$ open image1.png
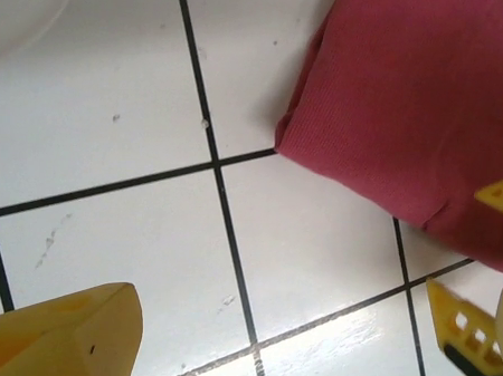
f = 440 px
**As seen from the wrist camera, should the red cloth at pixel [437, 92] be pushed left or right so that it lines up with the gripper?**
left

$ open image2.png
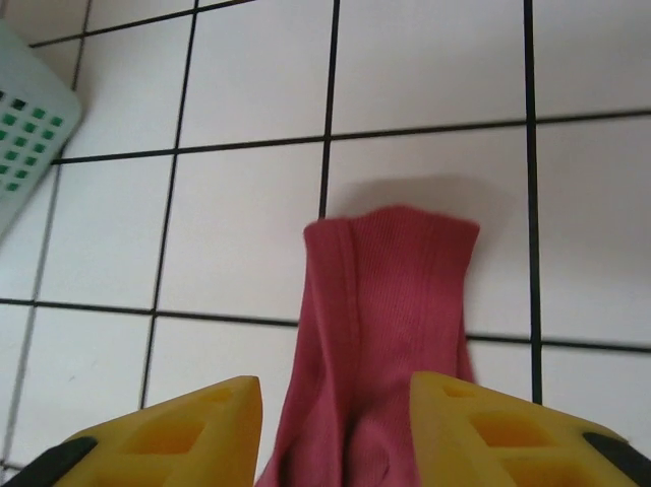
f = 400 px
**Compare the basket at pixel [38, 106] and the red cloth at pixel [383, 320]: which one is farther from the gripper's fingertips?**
basket

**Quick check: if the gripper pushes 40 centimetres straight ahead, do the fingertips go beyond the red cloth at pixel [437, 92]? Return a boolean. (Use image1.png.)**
true

